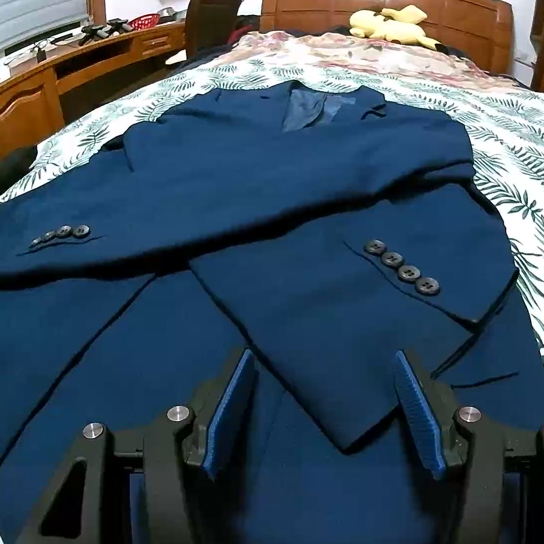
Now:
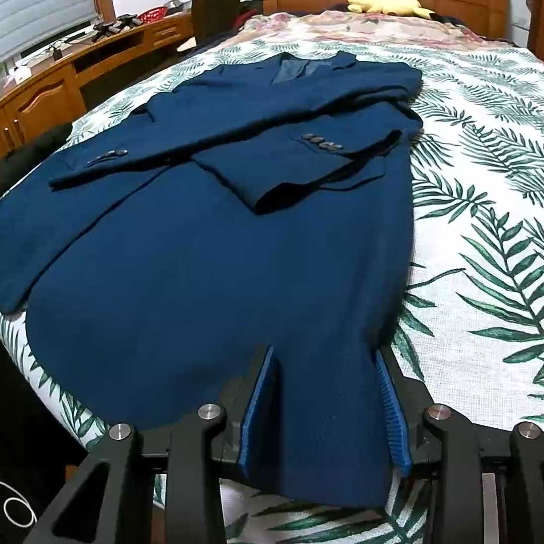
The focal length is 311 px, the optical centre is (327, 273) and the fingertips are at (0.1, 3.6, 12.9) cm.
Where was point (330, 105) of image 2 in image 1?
[391, 187]
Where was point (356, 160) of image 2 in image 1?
[475, 332]
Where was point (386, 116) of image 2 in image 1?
[467, 213]
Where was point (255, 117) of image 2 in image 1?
[288, 202]
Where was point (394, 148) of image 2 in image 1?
[509, 296]
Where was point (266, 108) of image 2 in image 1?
[300, 183]
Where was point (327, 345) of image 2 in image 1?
out of view
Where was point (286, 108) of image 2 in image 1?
[334, 189]
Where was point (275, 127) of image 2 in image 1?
[319, 219]
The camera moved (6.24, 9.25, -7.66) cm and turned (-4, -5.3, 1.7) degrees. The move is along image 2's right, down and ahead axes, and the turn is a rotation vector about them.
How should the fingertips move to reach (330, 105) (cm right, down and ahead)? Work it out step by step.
Match in image 1: (391, 187)
Lens distortion: large, but it mostly cancels out here
With the camera's turn undone = (391, 187) rotated by (4, 5.3, -1.7) degrees = (420, 158)
Disparity in x = 420 - 330 = 90 px
Pixels from centre = 420 - 327 = 93 px
Depth = (focal length * move right - pixels from centre * move ahead) / disparity = (311 * 6.24 - 93 * (-7.66)) / 90 = (1940.64 - (-712.38)) / 90 = 2653.02 / 90 = 29.5 cm
Right of the camera: about 0.3 cm
Down from the camera: about -17.9 cm
Offset = (right, down, depth) - fingertips = (0.3, -17.9, 29.5) - (0.1, 3.6, 12.9) = (0.2, -21.5, 16.6) cm
Is that point where the fingertips would close? no
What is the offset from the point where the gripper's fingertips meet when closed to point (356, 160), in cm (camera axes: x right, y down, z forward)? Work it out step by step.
Match in image 1: (475, 332)
Lens distortion: large, but it mostly cancels out here
With the camera's turn undone = (475, 332) rotated by (4, 5.3, -1.7) degrees = (512, 307)
Disparity in x = 512 - 356 = 156 px
Pixels from centre = 512 - 327 = 185 px
Depth = (focal length * move right - pixels from centre * move ahead) / disparity = (311 * 6.24 - 185 * (-7.66)) / 156 = (1940.64 - (-1417.1)) / 156 = 3357.74 / 156 = 21.5 cm
Right of the camera: about 2.1 cm
Down from the camera: about -8.2 cm
Offset = (right, down, depth) - fingertips = (2.1, -8.2, 21.5) - (0.1, 3.6, 12.9) = (2.0, -11.8, 8.6) cm
Is that point where the fingertips would close? no
